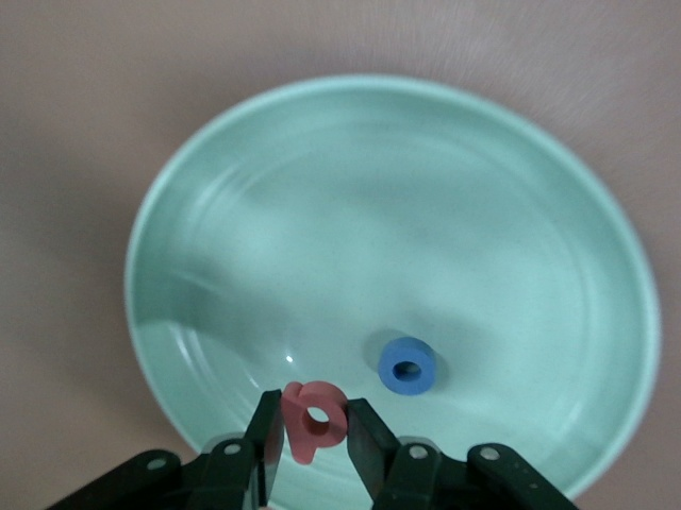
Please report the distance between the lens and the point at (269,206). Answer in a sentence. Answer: The distance from the camera to the point at (269,206) comes out to 6.0 inches.
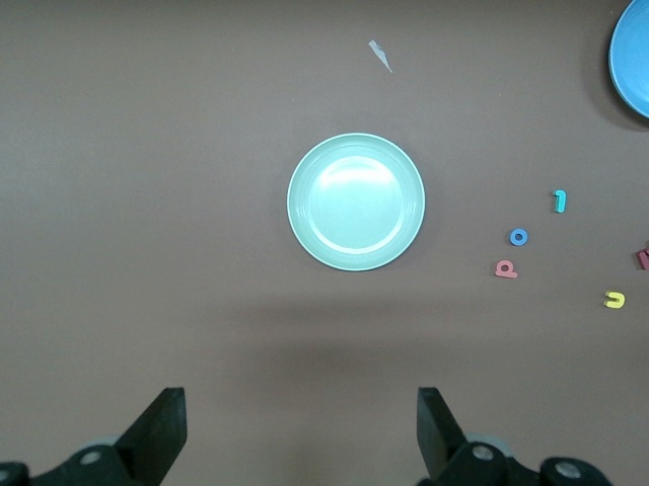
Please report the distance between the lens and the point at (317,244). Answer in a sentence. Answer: The distance from the camera to the point at (317,244) comes out to 22.9 inches.
